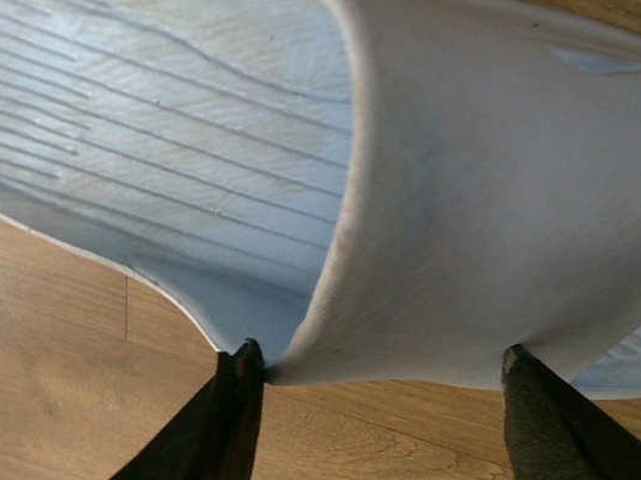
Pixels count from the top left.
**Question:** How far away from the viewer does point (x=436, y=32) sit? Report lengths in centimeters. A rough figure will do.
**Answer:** 10 cm

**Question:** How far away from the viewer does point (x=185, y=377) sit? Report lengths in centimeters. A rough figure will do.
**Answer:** 19 cm

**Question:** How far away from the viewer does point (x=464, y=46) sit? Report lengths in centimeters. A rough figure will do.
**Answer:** 10 cm

